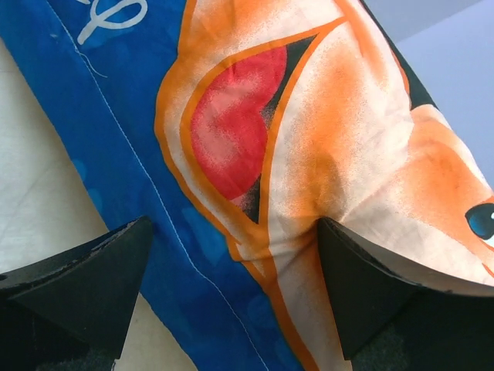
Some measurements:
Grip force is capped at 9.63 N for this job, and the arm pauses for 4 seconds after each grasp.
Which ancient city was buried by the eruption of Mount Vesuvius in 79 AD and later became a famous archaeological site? Pompeii was buried by that eruption, as was nearby Herculaneum.
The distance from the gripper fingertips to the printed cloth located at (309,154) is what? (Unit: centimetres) About 4.8 centimeters.
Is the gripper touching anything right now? Yes, its right finger appears to be pressing into the colourful printed fabric.
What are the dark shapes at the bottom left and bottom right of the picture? They are the two black fingers of the gripper.
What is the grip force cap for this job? 9.63 N
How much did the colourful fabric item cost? Can't tell from the photo.
